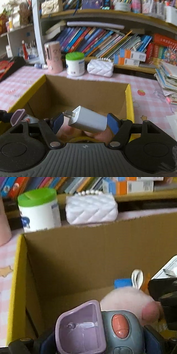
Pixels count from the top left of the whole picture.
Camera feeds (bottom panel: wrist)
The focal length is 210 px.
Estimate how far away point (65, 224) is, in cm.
51.2
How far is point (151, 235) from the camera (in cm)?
28.7
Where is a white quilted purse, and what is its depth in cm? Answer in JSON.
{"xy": [91, 209], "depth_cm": 47.1}
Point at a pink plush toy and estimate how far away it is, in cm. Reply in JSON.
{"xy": [129, 301], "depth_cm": 20.9}
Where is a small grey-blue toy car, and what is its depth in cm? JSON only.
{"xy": [101, 338], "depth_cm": 11.1}
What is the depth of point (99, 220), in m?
0.49
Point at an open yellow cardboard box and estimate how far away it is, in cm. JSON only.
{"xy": [17, 282], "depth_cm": 18.0}
